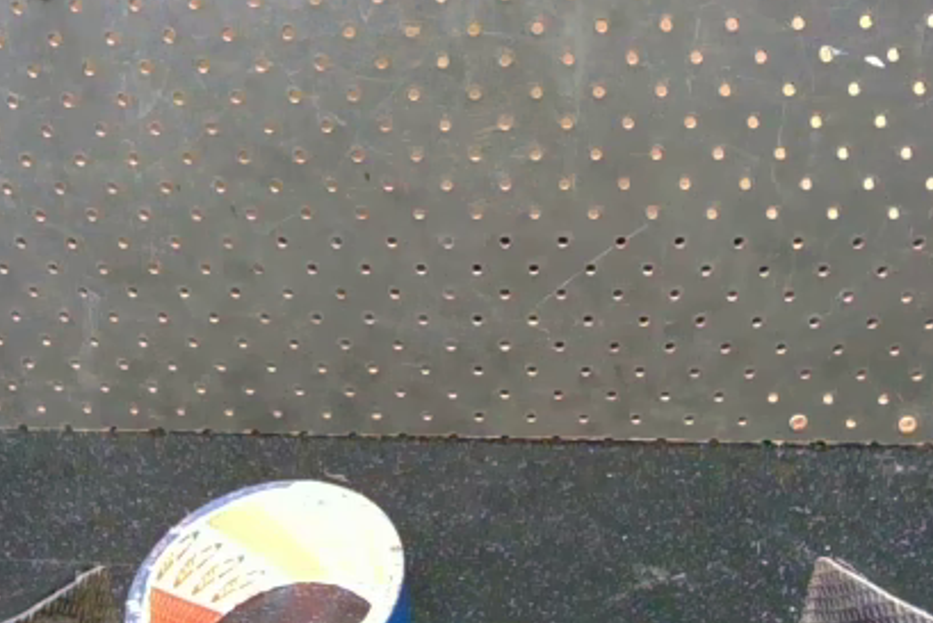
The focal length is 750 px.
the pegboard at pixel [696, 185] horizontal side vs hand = right
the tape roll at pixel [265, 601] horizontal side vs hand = left
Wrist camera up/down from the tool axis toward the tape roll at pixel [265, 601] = down
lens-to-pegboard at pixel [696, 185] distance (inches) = 12.4
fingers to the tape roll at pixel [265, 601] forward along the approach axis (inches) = 5.4
